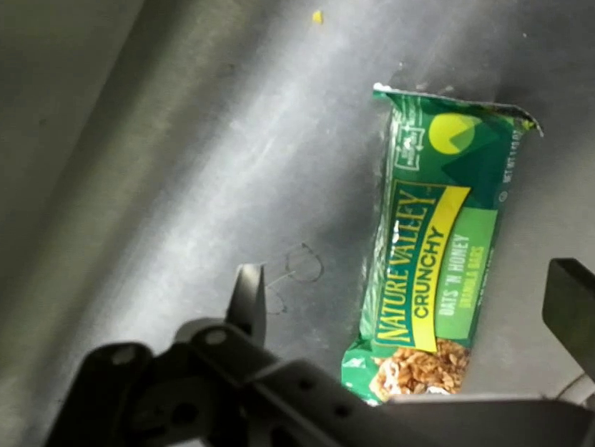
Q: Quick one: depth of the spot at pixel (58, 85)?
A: roughly 14.7 centimetres
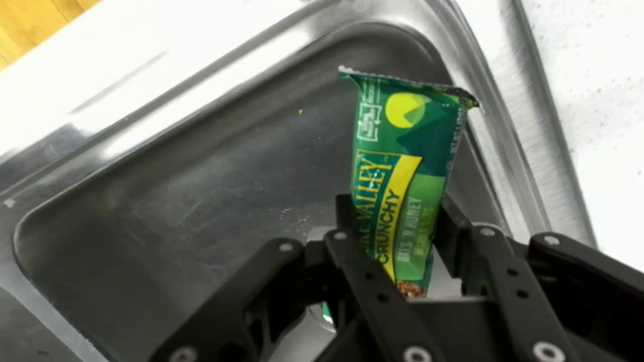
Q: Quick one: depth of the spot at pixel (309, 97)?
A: roughly 35.2 centimetres
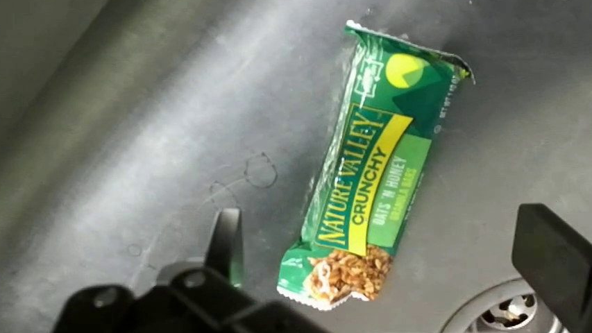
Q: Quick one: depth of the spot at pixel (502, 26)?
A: roughly 20.8 centimetres
